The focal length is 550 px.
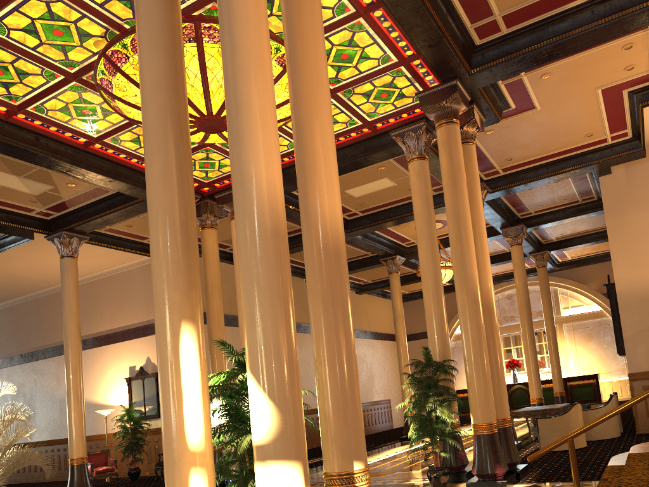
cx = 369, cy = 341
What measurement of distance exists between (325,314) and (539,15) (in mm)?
5662

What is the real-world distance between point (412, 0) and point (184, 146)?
3719 millimetres

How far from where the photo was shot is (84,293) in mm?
17461

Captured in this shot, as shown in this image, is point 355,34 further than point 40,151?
No

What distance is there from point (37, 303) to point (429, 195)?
15403 millimetres

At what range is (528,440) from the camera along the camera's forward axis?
526 inches

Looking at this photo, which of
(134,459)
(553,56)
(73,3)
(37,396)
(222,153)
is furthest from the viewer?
(37,396)

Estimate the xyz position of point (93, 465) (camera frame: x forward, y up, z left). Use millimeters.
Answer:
(14348, -3211, 7101)

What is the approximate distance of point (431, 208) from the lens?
363 inches

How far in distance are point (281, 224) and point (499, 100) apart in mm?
6937

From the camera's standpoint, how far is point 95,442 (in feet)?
55.4

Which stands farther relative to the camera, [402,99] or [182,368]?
[402,99]

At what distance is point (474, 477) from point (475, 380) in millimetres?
1448

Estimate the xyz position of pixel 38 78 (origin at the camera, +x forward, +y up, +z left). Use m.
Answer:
(7.34, 3.51, 4.44)

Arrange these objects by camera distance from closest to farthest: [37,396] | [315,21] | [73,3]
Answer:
[315,21] → [73,3] → [37,396]

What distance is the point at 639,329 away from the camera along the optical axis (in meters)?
12.2

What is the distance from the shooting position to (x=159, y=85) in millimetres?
4155

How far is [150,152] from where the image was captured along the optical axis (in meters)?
4.12

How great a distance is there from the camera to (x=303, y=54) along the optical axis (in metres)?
4.55

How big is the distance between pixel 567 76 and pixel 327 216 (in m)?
6.51

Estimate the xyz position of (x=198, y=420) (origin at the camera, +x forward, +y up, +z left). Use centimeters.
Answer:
(395, -56, 121)

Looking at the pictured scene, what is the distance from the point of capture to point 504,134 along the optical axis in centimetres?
1064

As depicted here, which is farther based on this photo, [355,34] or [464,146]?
[464,146]
